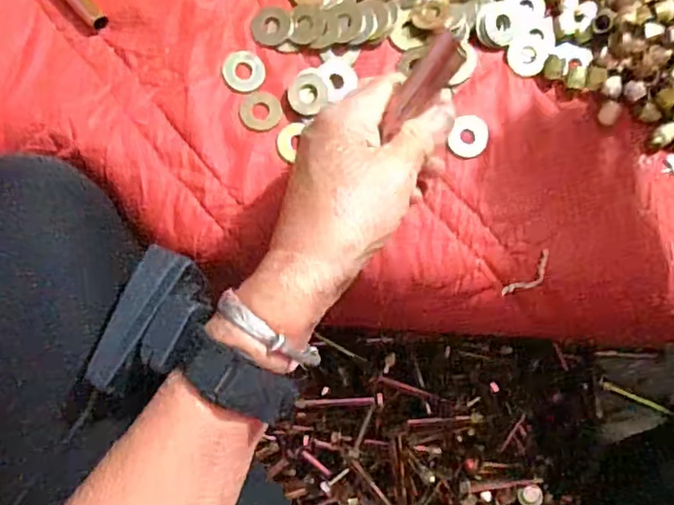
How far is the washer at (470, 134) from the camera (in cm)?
36.6
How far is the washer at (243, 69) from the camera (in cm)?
35.9
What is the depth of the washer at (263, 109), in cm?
35.7
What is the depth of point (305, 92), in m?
0.35
